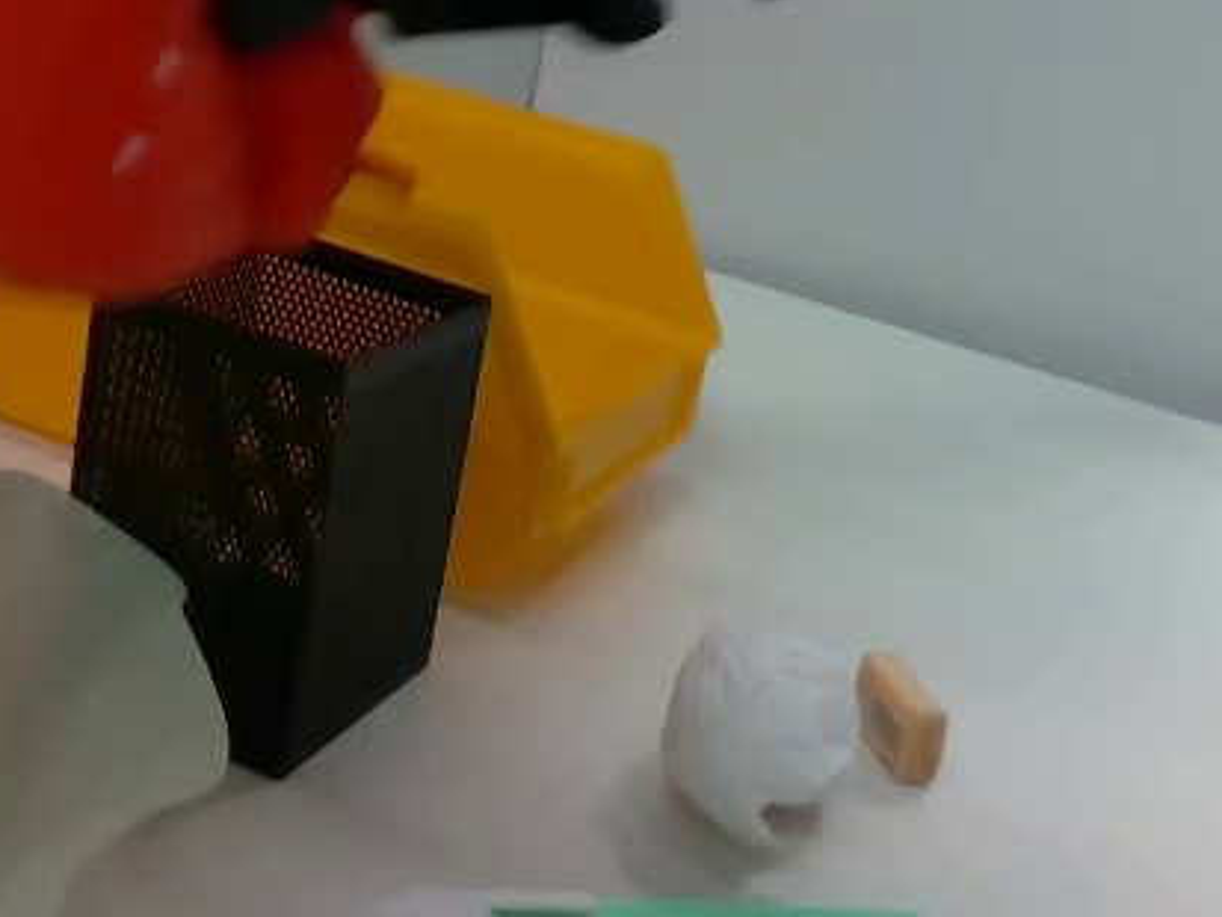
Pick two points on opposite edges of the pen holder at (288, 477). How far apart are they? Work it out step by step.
Real span: about 9.8 cm
Edge pixels: (72, 471), (450, 538)
Span in the image = sqrt((450 - 72)^2 + (538 - 471)^2) = 384 px
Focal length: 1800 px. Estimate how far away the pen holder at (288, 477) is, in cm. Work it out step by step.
Depth = focal length * real span / span in the image = 1800 * 9.8 / 384 = 45.9 cm
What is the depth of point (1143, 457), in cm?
79.3
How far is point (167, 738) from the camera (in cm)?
36.2
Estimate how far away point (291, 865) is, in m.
0.409
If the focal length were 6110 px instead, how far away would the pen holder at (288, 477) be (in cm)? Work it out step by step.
Depth = focal length * real span / span in the image = 6110 * 9.8 / 384 = 155.9 cm
